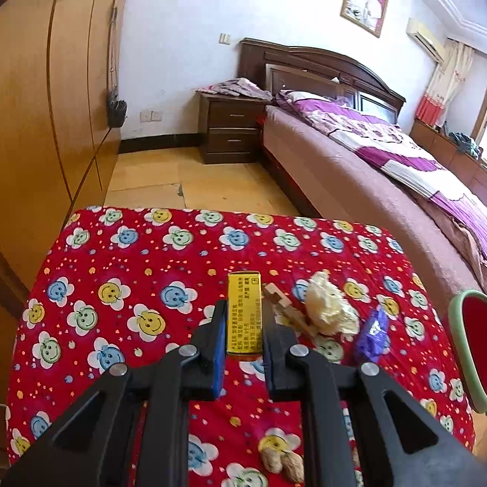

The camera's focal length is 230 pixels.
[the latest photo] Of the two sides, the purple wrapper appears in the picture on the right.
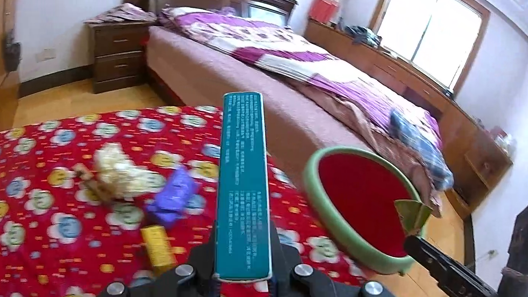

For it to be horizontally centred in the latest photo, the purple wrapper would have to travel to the right.
